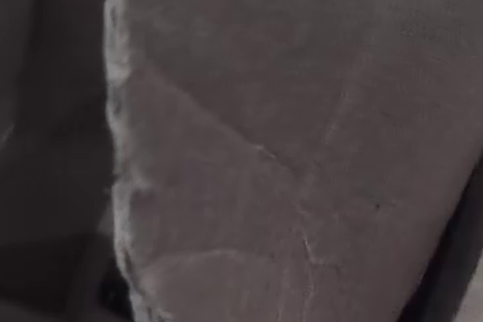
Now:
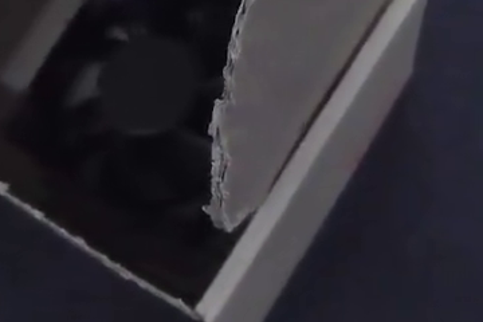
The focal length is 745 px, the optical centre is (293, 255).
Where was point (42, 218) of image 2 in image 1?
out of view
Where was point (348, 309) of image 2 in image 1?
out of view
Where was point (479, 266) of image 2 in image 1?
out of view
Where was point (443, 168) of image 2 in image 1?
out of view
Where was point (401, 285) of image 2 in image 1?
out of view
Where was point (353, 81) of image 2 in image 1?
out of view
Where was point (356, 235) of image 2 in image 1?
out of view
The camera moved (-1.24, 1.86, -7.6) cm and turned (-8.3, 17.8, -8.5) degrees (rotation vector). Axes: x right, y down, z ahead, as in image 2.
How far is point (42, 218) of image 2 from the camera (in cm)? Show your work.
In image 1: out of view, so can't triangulate
Depth by eye ≈ 21.2 cm
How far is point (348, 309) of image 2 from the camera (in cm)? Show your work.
In image 1: out of view, so can't triangulate
Depth by eye ≈ 28.9 cm
